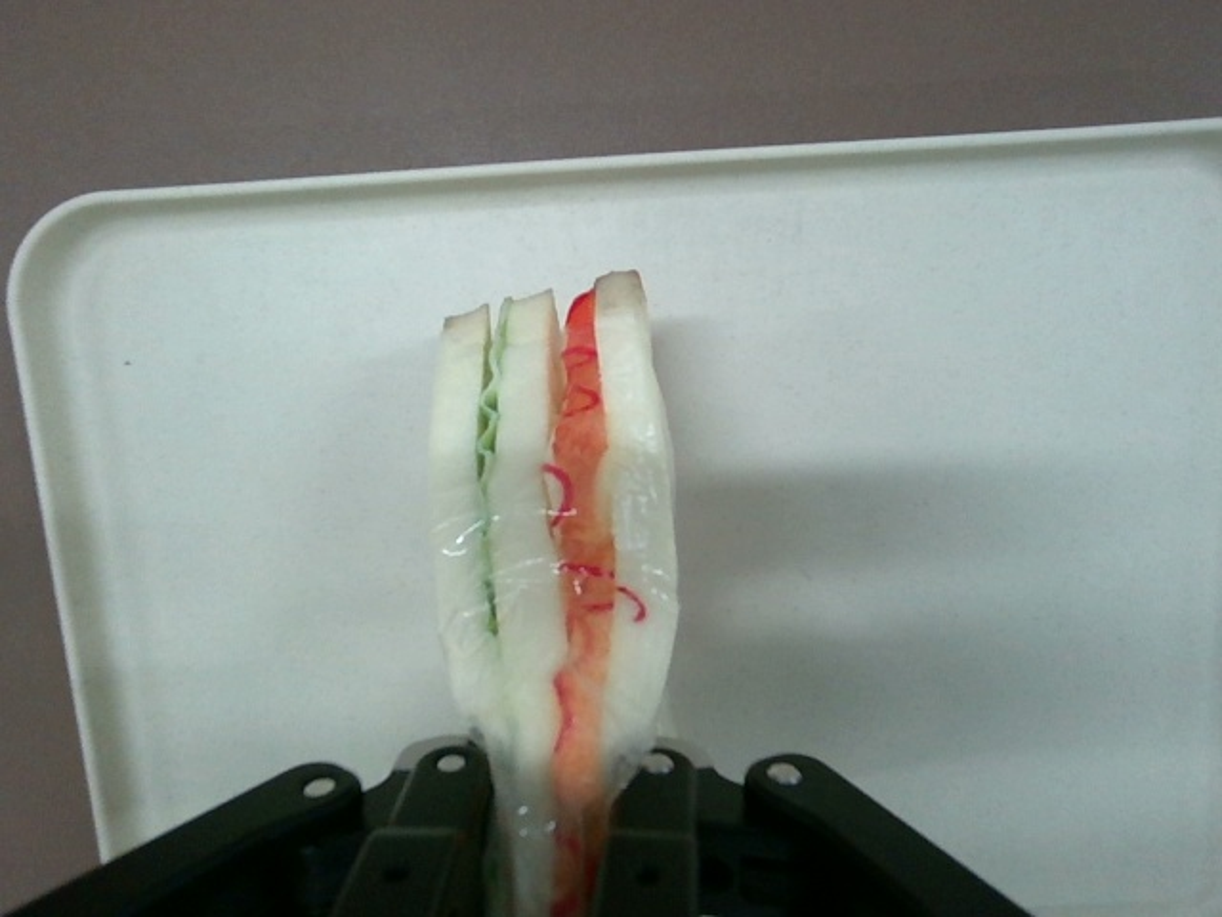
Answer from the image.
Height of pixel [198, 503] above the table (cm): 0
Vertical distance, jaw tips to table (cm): 7
